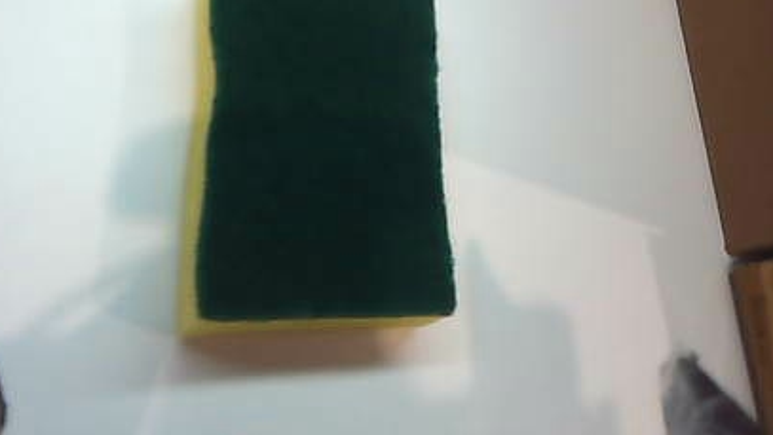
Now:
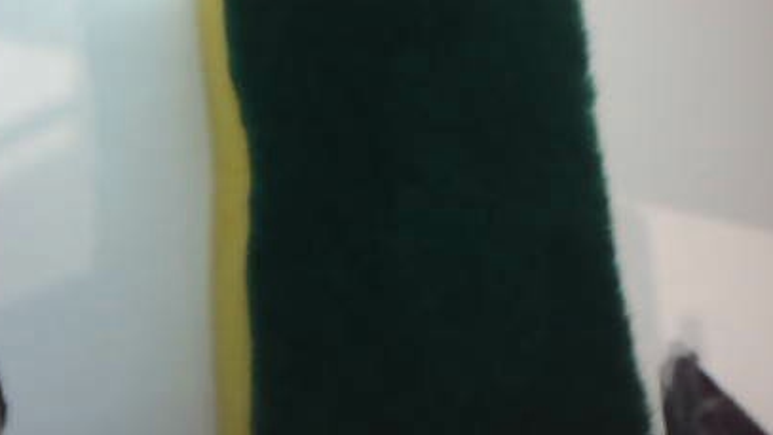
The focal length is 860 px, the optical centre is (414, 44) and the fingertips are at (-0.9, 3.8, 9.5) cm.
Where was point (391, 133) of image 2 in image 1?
[302, 77]
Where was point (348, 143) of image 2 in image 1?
[275, 78]
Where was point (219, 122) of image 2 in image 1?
[202, 72]
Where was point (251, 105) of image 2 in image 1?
[219, 47]
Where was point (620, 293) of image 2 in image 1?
[442, 190]
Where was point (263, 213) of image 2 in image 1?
[220, 108]
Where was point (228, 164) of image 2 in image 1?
[203, 89]
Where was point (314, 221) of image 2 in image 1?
[249, 120]
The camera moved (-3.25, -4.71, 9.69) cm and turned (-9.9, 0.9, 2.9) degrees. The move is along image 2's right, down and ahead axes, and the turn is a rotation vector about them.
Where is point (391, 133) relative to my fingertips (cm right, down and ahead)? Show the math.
Same point in image 1: (302, 77)
Lens distortion: small
With the camera's turn undone = (302, 77) rotated by (9.9, -0.9, -2.9) degrees = (285, -66)
Parallax in y = -66 − 133 = -199 px
Pixels from centre = -66 − 44 = -110 px
Depth = (focal length × move down − pixels from centre × move ahead) / parallax = (860 × (-4.71) − (-110) × 9.69) / (-199) = (-4050.6 − (-1065.9)) / (-199) = -2984.7 / (-199) = 15.0 cm
Right of the camera = (x − centre x) × depth / focal length = (391 − 414) × 15.0 / 860 = -0.4 cm
Down from the camera = (y − centre y) × depth / focal length = (133 − 44) × 15.0 / 860 = 1.6 cm
From the fingertips = (right, down, depth) − fingertips = (-0.4, 1.6, 15.0) − (-0.9, 3.8, 9.5) = (0.5, -2.2, 5.5) cm
Would closing now pinch that exact spot? no
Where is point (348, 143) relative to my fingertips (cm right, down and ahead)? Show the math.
Same point in image 1: (275, 78)
Lens distortion: small
With the camera's turn undone = (275, 78) rotated by (9.9, -0.9, -2.9) degrees = (258, -64)
Parallax in y = -64 − 143 = -207 px
Pixels from centre = -64 − 44 = -108 px
Depth = (focal length × move down − pixels from centre × move ahead) / parallax = (860 × (-4.71) − (-108) × 9.69) / (-207) = (-4050.6 − (-1046.52)) / (-207) = -3004.08 / (-207) = 14.5 cm
Right of the camera = (x − centre x) × depth / focal length = (348 − 414) × 14.5 / 860 = -1.1 cm
Down from the camera = (y − centre y) × depth / focal length = (143 − 44) × 14.5 / 860 = 1.7 cm
From the fingertips = (right, down, depth) − fingertips = (-1.1, 1.7, 14.5) − (-0.9, 3.8, 9.5) = (-0.2, -2.1, 5.0) cm
Would closing now pinch that exact spot? no
